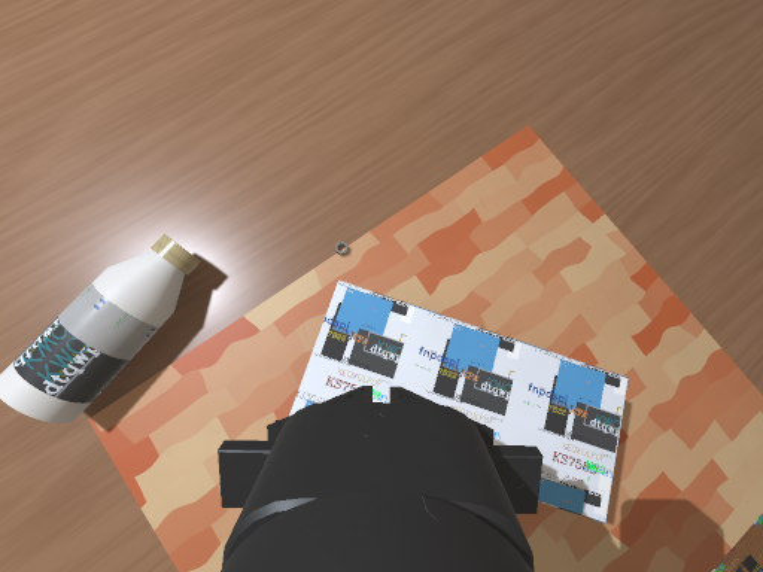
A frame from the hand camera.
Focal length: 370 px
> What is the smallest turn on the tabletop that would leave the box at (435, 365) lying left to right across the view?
18°
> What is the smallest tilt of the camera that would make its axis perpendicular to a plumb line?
76°
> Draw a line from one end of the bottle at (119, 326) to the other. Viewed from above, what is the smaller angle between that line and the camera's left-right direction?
53°
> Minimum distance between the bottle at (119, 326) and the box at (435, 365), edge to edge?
103 millimeters
